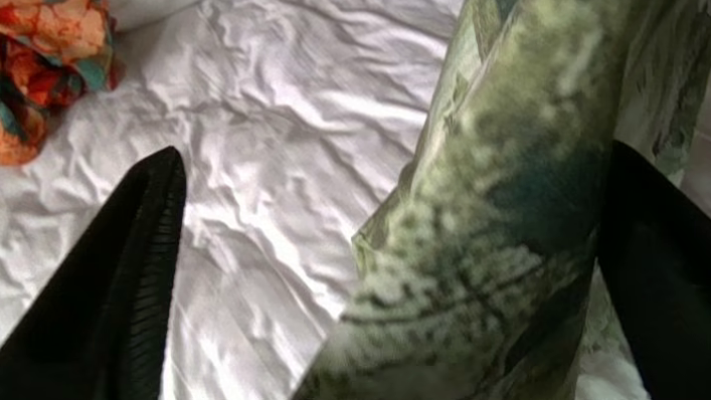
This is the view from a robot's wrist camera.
1. In this photo, does the spot at (46,214) lie less than 1500 mm from the point the shot was taken from? (yes/no)
yes
2. Which is farther away in this picture, the spot at (227,86) or the spot at (193,386)?
the spot at (227,86)
3. How far is the spot at (262,336) from where the picture was taken? Roughly is fine.
about 626 mm
4. Depth estimate for the spot at (329,215), please. Roughly is fine.
about 695 mm
5. What's the front-to-back distance from the spot at (73,183) to the spot at (330,10), relative to the camera? Roughly is fine.
about 119 mm
6. how far between the spot at (193,386) and the spot at (46,214)
Roughly is fine.
about 284 mm
7. What's the spatial distance between the spot at (227,86) and the spot at (262,336)? Roughly is fine.
about 340 mm
